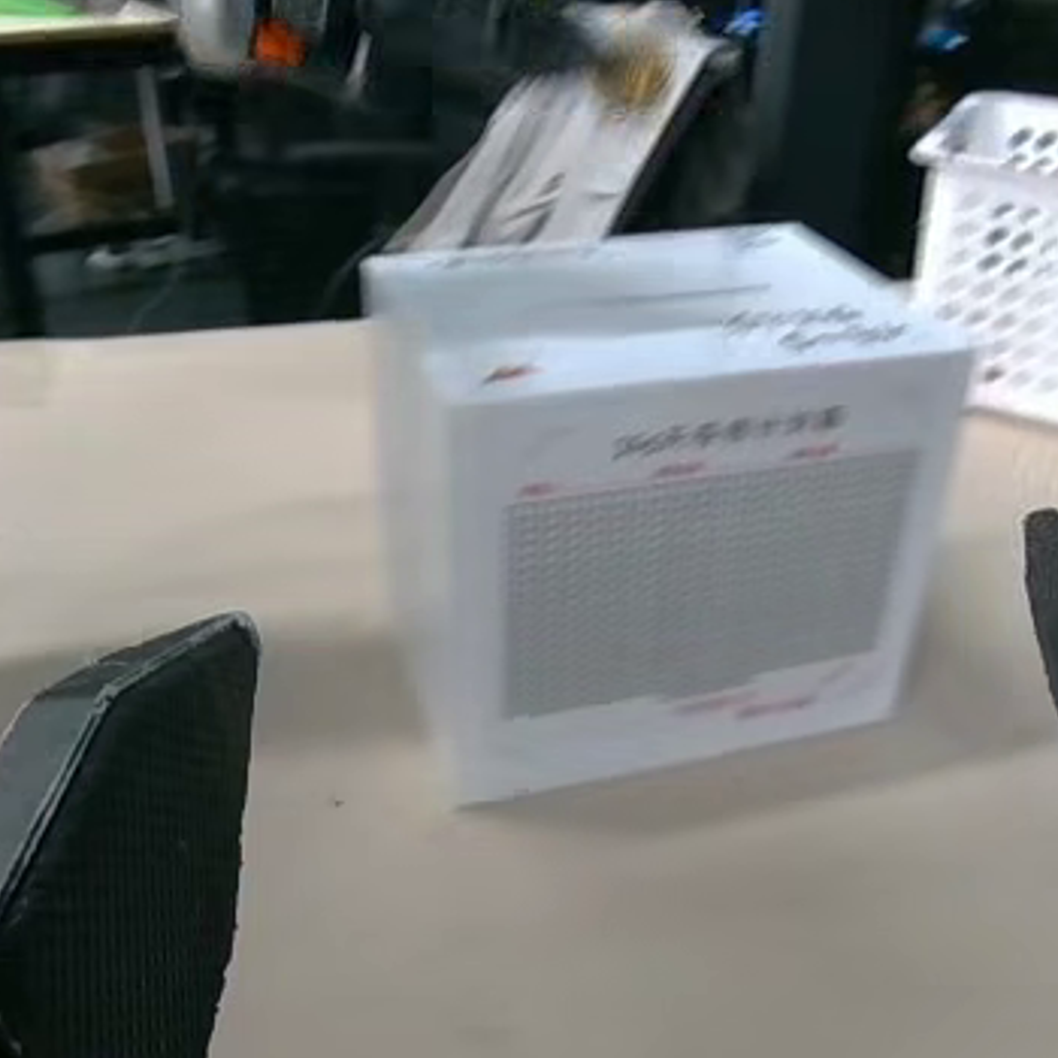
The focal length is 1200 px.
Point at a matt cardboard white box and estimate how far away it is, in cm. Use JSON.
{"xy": [666, 451], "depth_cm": 34.0}
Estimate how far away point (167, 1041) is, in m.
0.077
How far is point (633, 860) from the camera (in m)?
0.383
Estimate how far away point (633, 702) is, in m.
0.379
